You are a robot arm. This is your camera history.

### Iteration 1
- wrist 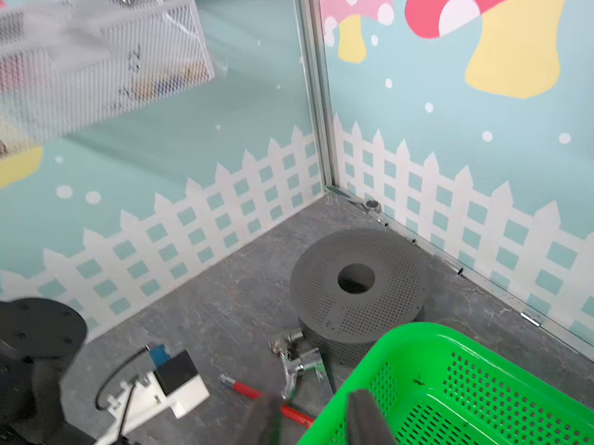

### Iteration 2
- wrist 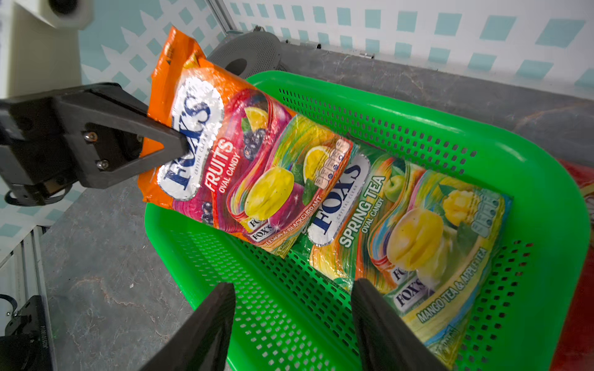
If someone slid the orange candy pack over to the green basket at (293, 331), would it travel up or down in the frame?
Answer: Down
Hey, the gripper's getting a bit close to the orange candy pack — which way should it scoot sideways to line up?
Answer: Left
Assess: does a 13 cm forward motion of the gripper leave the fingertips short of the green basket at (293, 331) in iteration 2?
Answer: No
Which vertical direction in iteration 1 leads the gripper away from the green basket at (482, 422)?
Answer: Up
